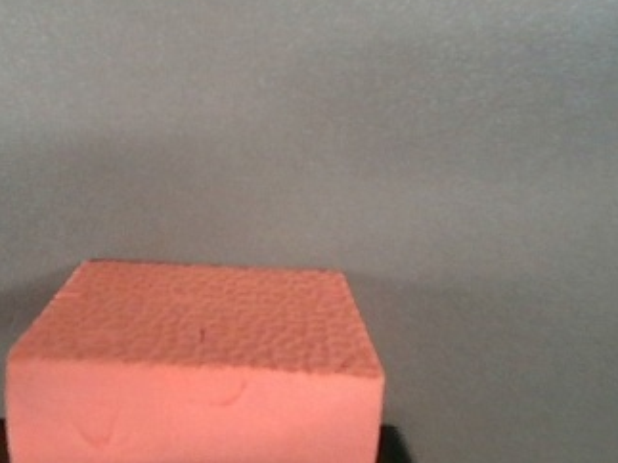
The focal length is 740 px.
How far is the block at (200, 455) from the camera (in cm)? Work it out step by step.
Actual size ≈ 5.7 cm
Opposite edges: (10, 455), (374, 455)
Size in pixels = 374 - 10 = 364 px
Depth = focal length × actual size / size in pixels = 740 × 5.7 / 364 = 11.6 cm
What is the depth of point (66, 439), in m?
0.11
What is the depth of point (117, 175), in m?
0.16
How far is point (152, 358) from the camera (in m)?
0.12
